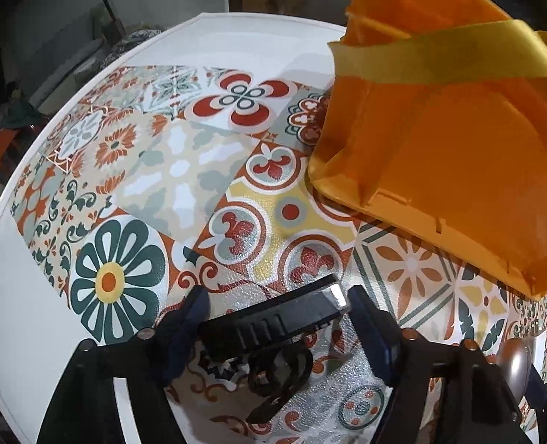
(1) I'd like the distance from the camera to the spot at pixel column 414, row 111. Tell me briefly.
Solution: The spot at pixel column 414, row 111 is at a depth of 7.1 centimetres.
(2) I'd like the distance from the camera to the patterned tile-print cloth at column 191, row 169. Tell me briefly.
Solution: The patterned tile-print cloth at column 191, row 169 is at a depth of 16.2 centimetres.
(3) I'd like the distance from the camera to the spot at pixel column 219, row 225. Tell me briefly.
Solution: The spot at pixel column 219, row 225 is at a depth of 14.4 centimetres.
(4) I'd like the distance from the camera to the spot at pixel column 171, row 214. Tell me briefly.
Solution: The spot at pixel column 171, row 214 is at a depth of 14.7 centimetres.
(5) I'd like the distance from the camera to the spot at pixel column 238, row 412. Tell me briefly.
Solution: The spot at pixel column 238, row 412 is at a depth of 9.7 centimetres.
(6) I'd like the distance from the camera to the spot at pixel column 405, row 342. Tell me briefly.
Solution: The spot at pixel column 405, row 342 is at a depth of 6.5 centimetres.
